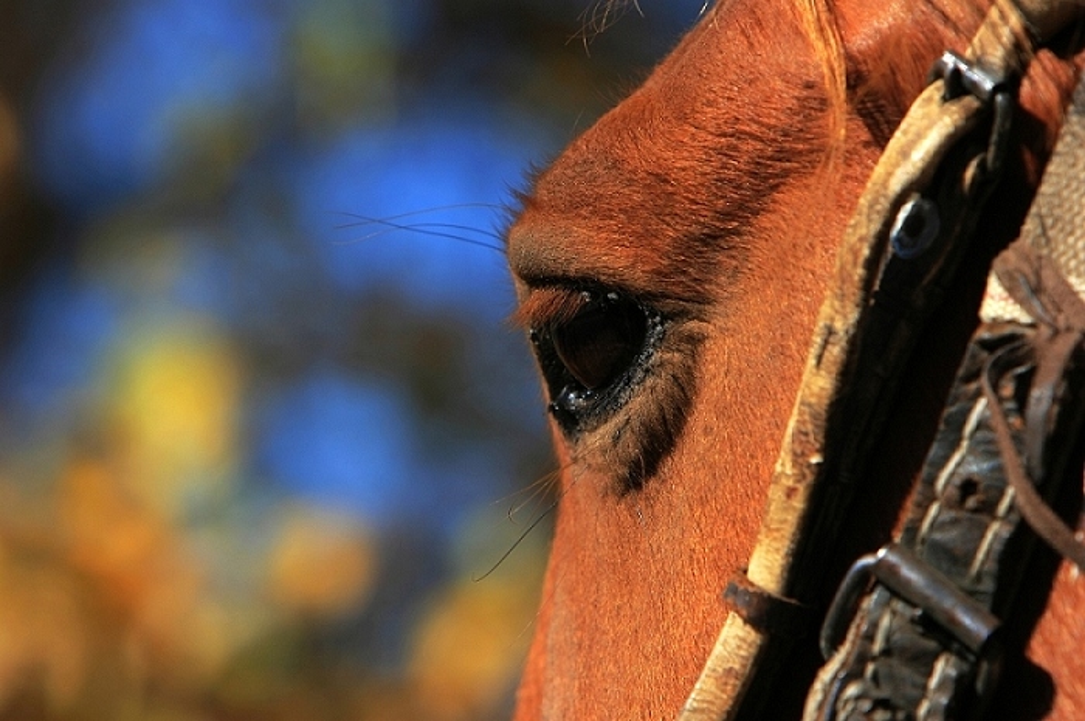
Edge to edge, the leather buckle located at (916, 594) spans 0.043 m.
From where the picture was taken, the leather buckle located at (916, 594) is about 0.535 m away.
